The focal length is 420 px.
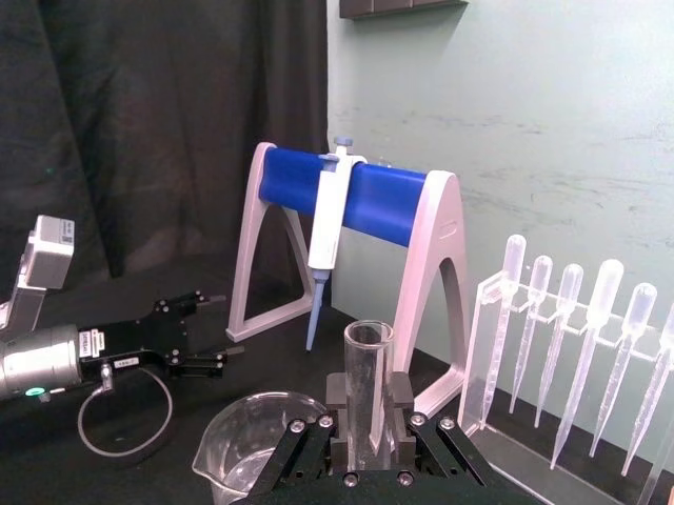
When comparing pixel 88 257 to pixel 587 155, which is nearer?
pixel 587 155

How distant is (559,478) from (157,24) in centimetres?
85.4

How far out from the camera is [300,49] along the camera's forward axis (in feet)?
2.714

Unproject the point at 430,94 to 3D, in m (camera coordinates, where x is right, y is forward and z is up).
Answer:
(0.174, 0.766, 0.296)

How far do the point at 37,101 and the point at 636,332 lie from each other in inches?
31.36

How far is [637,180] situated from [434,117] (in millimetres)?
345

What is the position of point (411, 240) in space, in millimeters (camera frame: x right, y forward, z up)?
(67, 373, 12)

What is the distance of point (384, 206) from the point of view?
405 millimetres

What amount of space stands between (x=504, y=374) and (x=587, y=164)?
434 millimetres

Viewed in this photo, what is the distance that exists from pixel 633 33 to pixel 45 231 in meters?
0.708

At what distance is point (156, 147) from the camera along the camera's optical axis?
30.25 inches

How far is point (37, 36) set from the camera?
0.596m

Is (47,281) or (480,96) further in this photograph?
(480,96)

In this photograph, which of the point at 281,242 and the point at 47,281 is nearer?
the point at 47,281

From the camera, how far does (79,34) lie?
2.100ft

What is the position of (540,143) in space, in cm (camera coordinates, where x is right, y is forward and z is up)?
(32.9, 66.3, 17.7)

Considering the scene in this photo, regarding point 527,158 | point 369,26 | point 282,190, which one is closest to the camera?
point 282,190

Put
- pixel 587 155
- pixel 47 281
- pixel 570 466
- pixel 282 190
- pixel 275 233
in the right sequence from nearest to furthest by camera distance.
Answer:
pixel 47 281 < pixel 570 466 < pixel 282 190 < pixel 587 155 < pixel 275 233

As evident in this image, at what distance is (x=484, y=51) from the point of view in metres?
0.679

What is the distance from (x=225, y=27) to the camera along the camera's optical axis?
764 mm

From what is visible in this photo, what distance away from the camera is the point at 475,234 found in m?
0.792

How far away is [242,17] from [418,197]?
0.612 m

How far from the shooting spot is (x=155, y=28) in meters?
0.702
